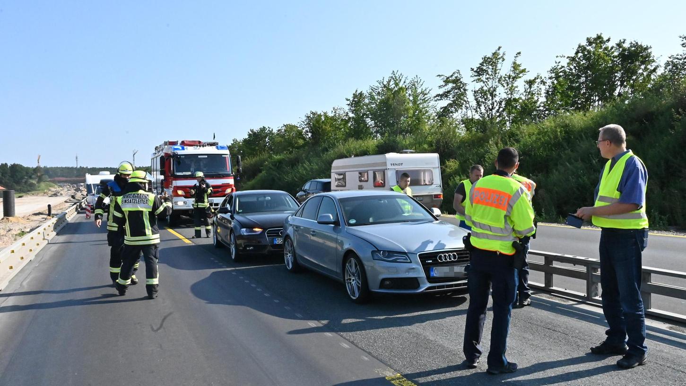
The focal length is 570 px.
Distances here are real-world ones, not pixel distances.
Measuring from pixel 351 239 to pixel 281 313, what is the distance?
1.33 meters

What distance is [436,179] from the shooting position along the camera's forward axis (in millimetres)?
22109

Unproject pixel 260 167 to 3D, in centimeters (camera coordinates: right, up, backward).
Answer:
(-967, 296, -6700)

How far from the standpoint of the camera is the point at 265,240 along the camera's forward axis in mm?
10945

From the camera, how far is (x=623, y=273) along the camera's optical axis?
475 centimetres

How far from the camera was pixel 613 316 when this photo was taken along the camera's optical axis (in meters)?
5.05

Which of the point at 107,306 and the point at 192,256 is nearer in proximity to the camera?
the point at 107,306

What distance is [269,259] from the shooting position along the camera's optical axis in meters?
11.6

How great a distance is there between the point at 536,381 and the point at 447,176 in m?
27.5

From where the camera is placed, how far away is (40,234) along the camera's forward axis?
15.8 metres

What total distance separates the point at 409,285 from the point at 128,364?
3.20 meters

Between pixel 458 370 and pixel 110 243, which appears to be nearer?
pixel 458 370

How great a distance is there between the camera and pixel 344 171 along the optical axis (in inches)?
1017

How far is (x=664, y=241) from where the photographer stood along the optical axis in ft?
42.1

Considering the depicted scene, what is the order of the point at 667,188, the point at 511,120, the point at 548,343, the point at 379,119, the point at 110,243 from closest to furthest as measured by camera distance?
1. the point at 548,343
2. the point at 110,243
3. the point at 667,188
4. the point at 511,120
5. the point at 379,119

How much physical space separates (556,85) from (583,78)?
188cm

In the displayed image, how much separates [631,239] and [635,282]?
14.0 inches

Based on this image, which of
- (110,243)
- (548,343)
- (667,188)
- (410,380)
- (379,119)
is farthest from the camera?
(379,119)

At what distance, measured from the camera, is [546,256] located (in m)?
7.67

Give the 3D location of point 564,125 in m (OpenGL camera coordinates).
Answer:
(10.49, 3.19, -27.17)

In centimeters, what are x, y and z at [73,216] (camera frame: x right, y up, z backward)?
(-1499, -130, -3183)

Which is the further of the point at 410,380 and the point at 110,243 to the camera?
the point at 110,243

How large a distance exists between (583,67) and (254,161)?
1566 inches
